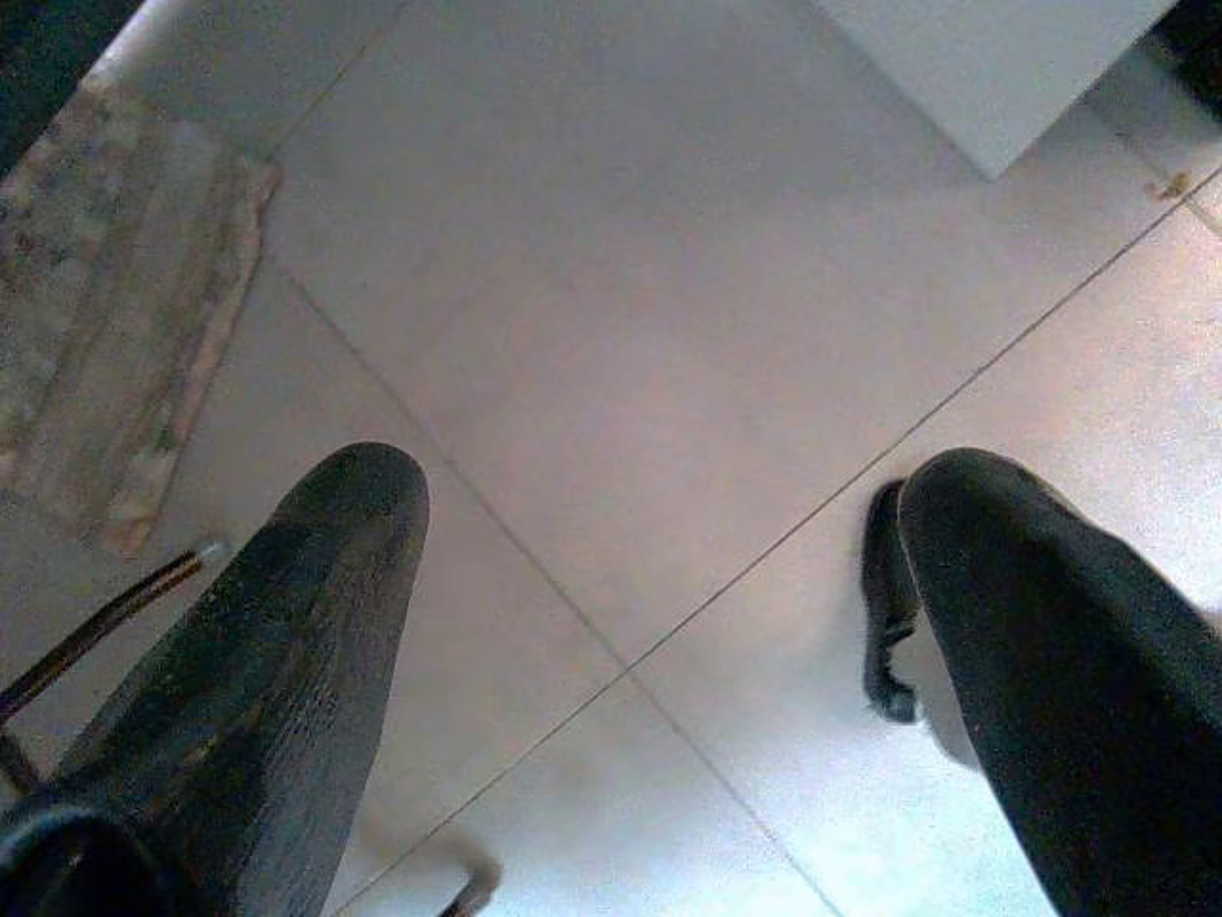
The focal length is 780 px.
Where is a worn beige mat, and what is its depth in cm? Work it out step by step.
Pixel: (115, 325)
Edges: (15, 501), (174, 118)
Span in the image = sqrt((174 - 15)^2 + (501 - 118)^2) = 415 px
Actual span ≈ 38.7 cm
Depth = focal length * actual span / span in the image = 780 * 38.7 / 415 = 72.7 cm
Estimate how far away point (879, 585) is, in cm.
59.3
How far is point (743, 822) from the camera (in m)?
0.625
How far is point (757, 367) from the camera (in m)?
0.615
